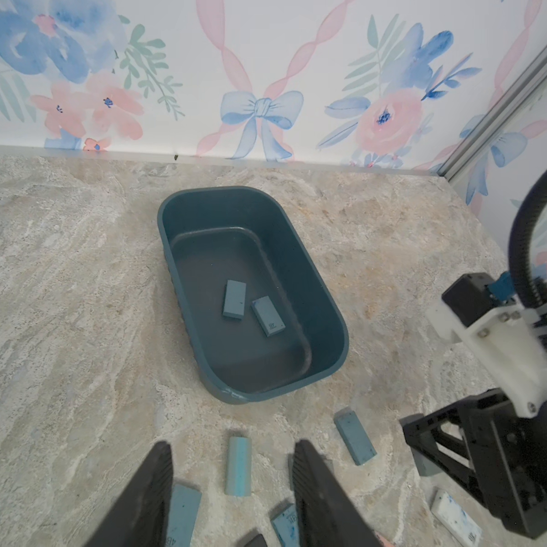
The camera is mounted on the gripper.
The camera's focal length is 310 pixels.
The along-axis distance from the fingertips to the teal-blue rectangular eraser @ 351,430 works out to 16 centimeters.
Along where the gripper points, the separation between its tips and the dark grey eraser @ 236,289 is 27 centimeters.
Lining the jaws up with the white eraser @ 448,511 requires a translation of 22 centimeters to the right and 25 centimeters down.
Along the gripper's pointing direction, the white eraser @ 448,511 lies ahead of the fingertips by 11 centimeters.
